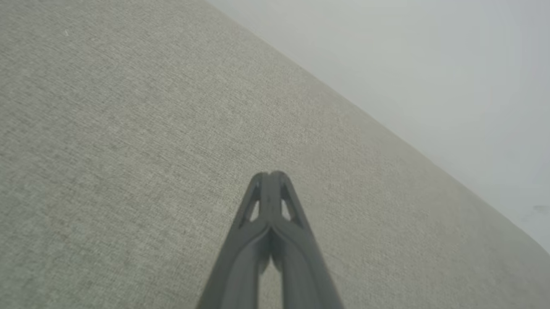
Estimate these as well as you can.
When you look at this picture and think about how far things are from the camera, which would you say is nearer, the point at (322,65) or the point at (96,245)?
The point at (96,245).
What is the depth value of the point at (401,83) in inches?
Roughly 24.8 inches.
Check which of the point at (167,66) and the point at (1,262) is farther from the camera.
The point at (167,66).
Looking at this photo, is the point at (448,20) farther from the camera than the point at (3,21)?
Yep.
